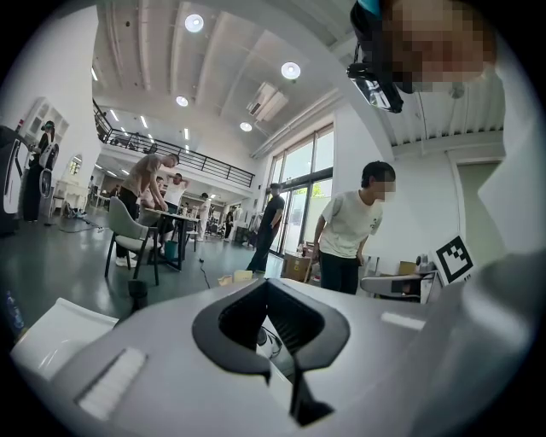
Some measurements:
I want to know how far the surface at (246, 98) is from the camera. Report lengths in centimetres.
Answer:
Approximately 428.9 centimetres
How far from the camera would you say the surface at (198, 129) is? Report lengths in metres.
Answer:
Approximately 5.286 metres
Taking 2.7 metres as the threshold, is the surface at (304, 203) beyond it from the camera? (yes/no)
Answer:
Yes
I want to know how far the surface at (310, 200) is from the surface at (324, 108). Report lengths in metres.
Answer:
Approximately 3.117 metres
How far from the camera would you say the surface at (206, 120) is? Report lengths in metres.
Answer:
Approximately 5.363 metres
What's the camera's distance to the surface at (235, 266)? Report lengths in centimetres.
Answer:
Approximately 238.0 centimetres
